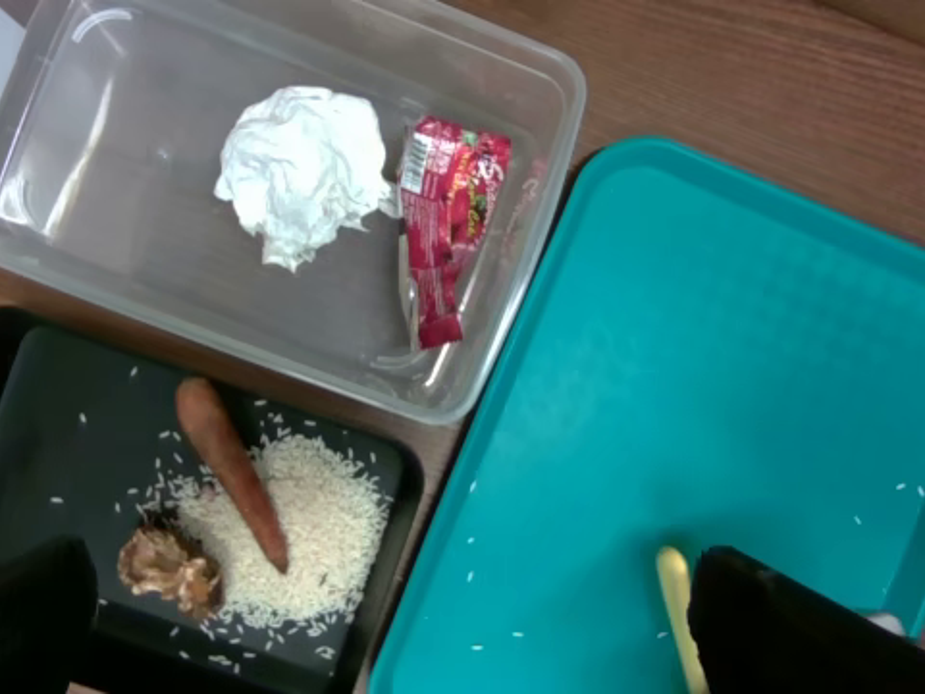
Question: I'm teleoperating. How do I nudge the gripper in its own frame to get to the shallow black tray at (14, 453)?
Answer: In the end effector's frame, the offset from the fingertips to the shallow black tray at (14, 453) is 23.4 centimetres left, 15.3 centimetres down and 24.3 centimetres forward.

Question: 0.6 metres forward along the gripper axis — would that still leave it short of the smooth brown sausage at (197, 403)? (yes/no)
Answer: no

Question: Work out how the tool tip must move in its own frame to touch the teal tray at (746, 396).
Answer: The fingertips will meet the teal tray at (746, 396) after a gripper-frame move of 22.3 centimetres right, 12.9 centimetres down and 27.3 centimetres forward.

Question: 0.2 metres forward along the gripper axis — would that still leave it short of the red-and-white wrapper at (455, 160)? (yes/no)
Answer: yes

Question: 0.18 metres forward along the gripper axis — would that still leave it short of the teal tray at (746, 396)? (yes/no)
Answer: yes

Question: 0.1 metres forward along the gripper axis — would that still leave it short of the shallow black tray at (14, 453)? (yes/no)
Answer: yes

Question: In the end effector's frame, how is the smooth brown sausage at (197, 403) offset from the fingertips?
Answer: It's 11.4 centimetres left, 11.4 centimetres down and 23.7 centimetres forward in the gripper's frame.

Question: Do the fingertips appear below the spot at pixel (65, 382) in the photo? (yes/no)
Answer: Yes.

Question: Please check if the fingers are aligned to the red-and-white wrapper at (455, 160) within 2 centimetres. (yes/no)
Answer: no

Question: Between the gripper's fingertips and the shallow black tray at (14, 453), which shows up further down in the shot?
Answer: The gripper's fingertips are further down in the shot.

